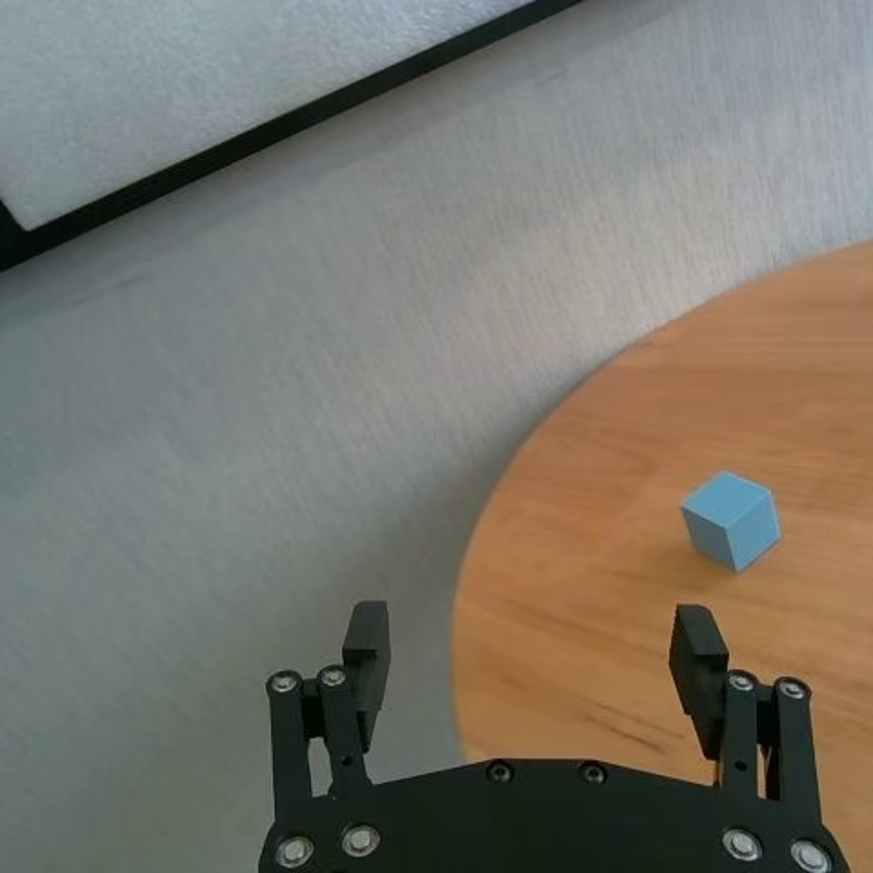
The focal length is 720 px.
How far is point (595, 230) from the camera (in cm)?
52.6
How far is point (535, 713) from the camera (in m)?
0.314
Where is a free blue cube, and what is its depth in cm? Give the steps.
Location: (732, 517)
Endpoints: (697, 548), (768, 489)
Apparent span = √((768 − 697)² + (548 − 489)²) = 92 px
Physical span ≈ 4.5 cm
Distance from the camera = focal length × physical span / apparent span = 720 × 4.5 / 92 = 35.2 cm
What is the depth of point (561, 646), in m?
0.341
